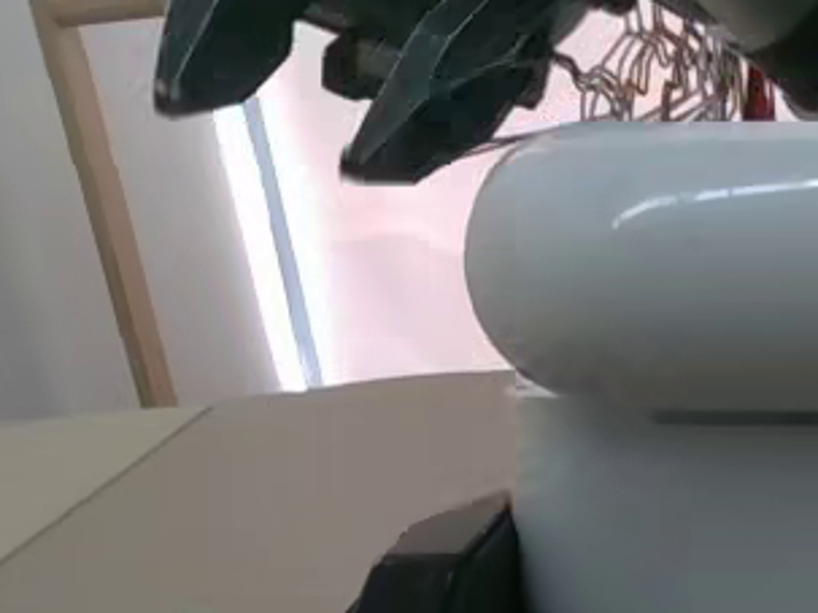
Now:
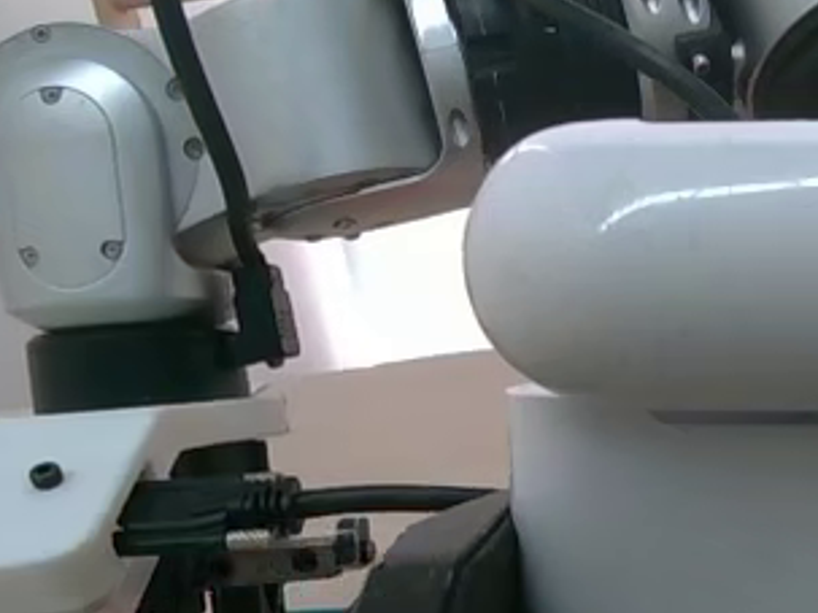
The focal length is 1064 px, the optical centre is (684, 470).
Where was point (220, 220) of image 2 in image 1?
moved
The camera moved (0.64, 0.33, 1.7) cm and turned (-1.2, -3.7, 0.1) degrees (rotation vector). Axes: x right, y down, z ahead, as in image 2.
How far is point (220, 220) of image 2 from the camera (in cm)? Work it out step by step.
Same point in image 1: it moved, so can't triangulate
Estimated depth: about 23.9 cm
